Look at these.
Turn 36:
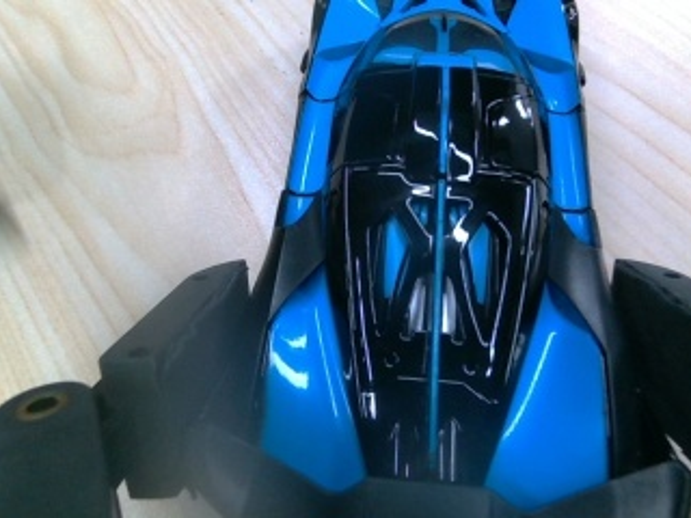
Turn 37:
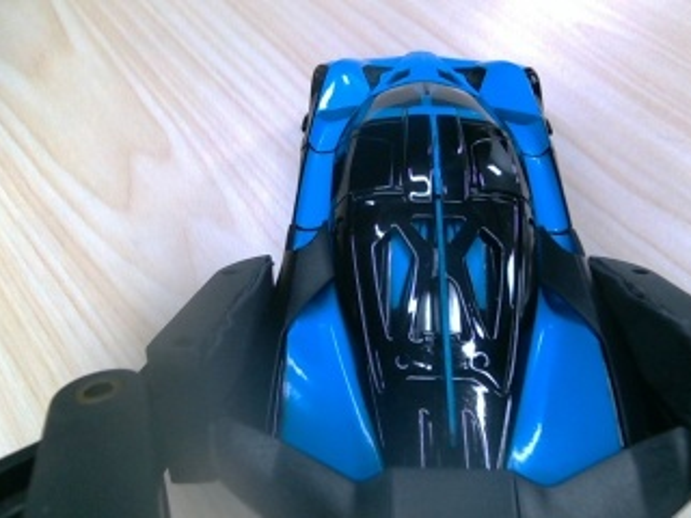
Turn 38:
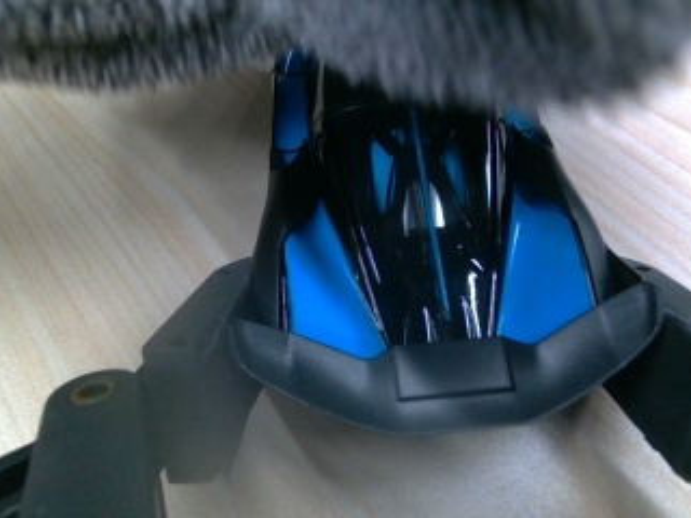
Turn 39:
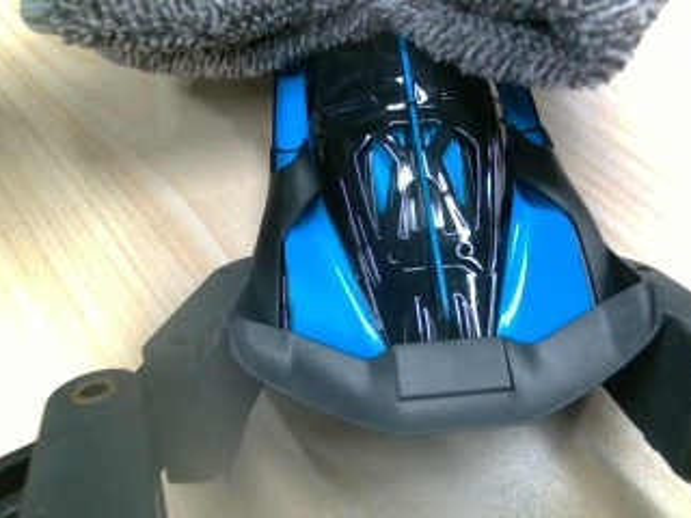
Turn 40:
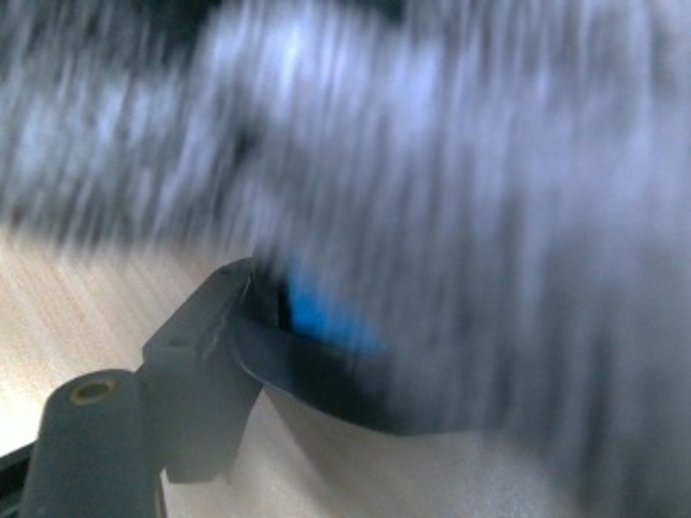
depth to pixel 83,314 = 4.6 in.
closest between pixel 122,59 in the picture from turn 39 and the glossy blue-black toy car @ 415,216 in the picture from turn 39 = The glossy blue-black toy car @ 415,216 in the picture from turn 39.
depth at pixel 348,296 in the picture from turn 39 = 2.8 in.
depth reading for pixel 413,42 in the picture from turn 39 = 3.4 in.
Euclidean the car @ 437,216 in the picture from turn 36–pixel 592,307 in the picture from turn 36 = 1.1 in.
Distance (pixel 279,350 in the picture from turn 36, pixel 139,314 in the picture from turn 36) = 2.4 in.
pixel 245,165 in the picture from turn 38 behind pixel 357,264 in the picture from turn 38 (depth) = 2.5 in.
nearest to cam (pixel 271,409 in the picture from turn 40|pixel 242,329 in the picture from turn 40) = Pixel 242,329 in the picture from turn 40.
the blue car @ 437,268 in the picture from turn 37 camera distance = 3.1 in.
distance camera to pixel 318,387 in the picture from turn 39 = 2.4 in.
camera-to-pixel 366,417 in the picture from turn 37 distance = 2.9 in.
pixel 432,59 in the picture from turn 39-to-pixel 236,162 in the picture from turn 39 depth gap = 2.1 in.
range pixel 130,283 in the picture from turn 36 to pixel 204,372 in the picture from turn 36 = 2.2 in.
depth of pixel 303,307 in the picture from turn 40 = 3.2 in.
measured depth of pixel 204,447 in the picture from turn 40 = 2.6 in.
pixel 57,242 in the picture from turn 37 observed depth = 6.2 in.
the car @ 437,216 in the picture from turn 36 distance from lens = 3.0 in.
